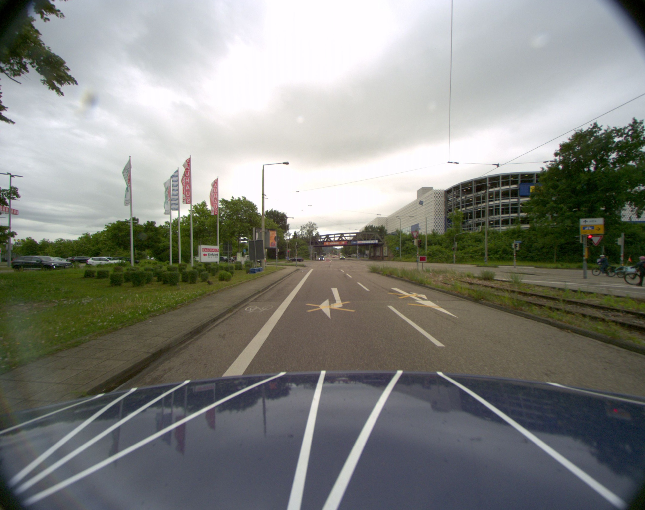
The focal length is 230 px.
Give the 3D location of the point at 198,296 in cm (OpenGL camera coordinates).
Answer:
(-427, -134, -773)

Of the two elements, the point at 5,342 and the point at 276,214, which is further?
the point at 276,214

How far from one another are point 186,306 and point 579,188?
2160 inches

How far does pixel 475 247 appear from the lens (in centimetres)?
4447

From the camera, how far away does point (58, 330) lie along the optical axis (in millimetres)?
4619

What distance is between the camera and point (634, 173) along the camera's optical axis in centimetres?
2933

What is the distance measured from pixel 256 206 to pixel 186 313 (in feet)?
143

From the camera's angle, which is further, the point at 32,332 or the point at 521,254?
the point at 521,254

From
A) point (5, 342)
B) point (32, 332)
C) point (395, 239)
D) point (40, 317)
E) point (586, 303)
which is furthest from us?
point (395, 239)

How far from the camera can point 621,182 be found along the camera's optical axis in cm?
2945

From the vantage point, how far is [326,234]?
78708 millimetres

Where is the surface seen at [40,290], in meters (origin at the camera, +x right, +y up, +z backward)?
(-11.75, -1.35, -9.40)

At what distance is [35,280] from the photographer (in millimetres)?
12907

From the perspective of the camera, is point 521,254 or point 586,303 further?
point 521,254

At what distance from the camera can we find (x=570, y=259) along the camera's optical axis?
38.1 metres

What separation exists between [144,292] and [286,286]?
626cm

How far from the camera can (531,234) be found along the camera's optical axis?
45634 millimetres

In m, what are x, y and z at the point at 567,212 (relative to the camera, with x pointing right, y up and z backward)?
(37.37, 6.91, -34.68)

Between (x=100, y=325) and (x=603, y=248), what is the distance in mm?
61039

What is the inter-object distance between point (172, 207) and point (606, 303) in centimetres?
3459

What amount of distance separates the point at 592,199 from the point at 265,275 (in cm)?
4686

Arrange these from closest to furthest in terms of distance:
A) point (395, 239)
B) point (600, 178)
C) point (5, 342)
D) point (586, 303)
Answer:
point (5, 342) → point (586, 303) → point (600, 178) → point (395, 239)

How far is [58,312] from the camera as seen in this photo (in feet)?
20.6
